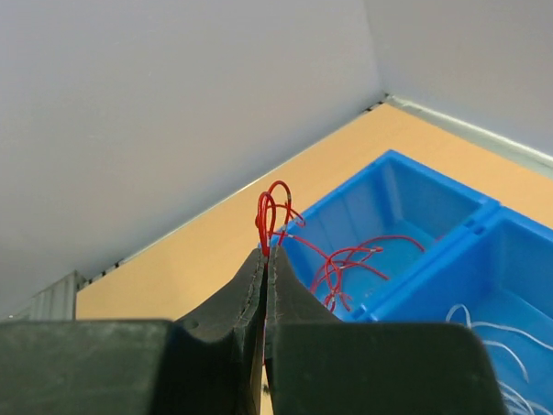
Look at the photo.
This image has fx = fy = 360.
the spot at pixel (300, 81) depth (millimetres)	691
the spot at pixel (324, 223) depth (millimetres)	434
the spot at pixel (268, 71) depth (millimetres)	659
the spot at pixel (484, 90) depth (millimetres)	528
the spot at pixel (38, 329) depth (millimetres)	34
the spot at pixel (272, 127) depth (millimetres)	720
